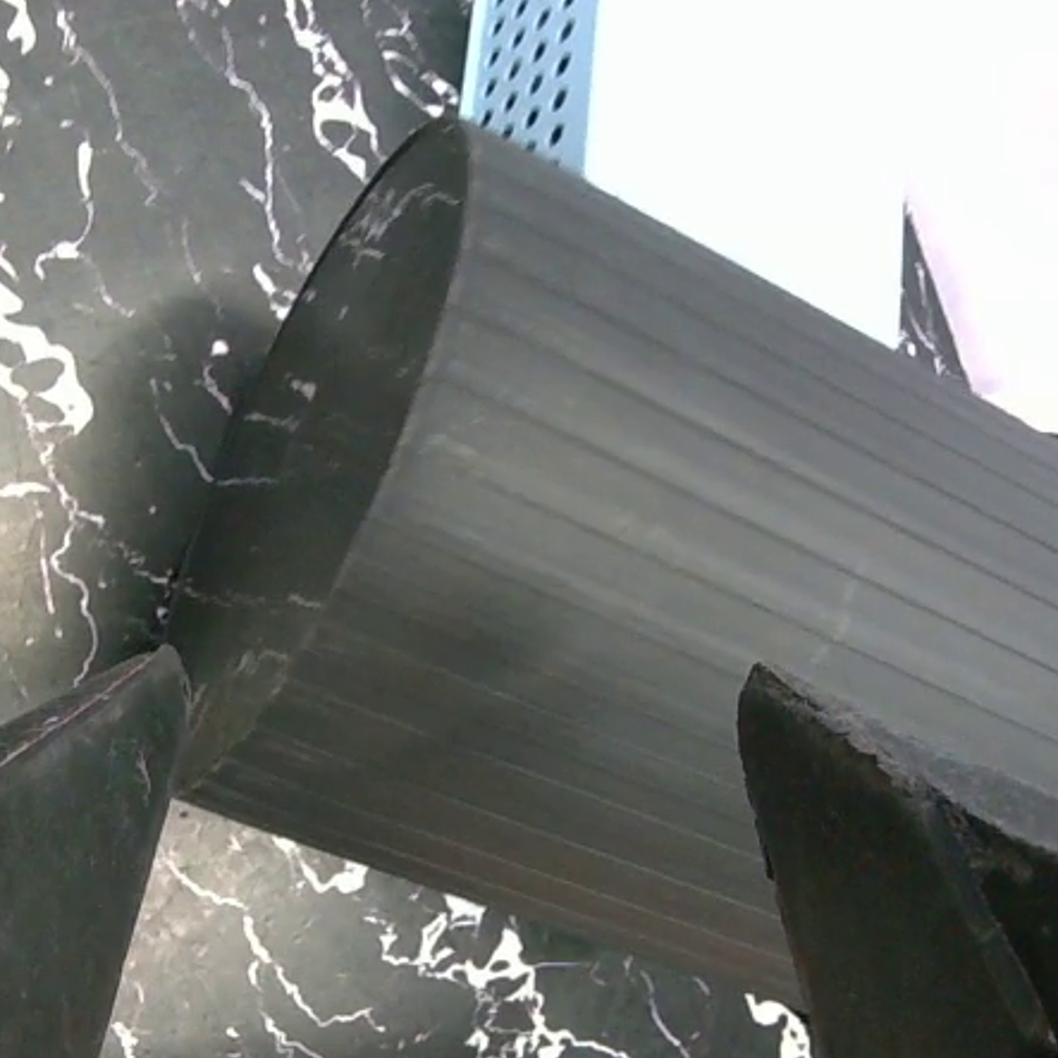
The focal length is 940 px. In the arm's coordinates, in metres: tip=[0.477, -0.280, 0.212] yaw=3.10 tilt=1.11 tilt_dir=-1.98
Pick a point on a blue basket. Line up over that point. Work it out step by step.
Blue basket: at (536, 22)
Where the gripper would land: (336, 673)
Error right in the picture: about 0.132 m
Error up in the picture: about 0.257 m
Picture right, in the arm's axes = (cos(yaw), sin(yaw)) = (cos(3.10), sin(3.10)) = (-0.999, 0.042)
Picture up, in the arm's axes = (-sin(yaw), cos(yaw)) = (-0.042, -0.999)
Move = error right * picture right + error up * picture up = 0.132 * (-0.999, 0.042) + 0.257 * (-0.042, -0.999) = (-0.143, -0.251) m
New position = tip + move = (0.477, -0.280) + (-0.143, -0.251) = (0.334, -0.531) m
Length of the move = sqrt((-0.143)^2 + (-0.251)^2) = 0.289 m
Lined up before moving (within 0.02 m)? 0.289 >= 0.02, so no
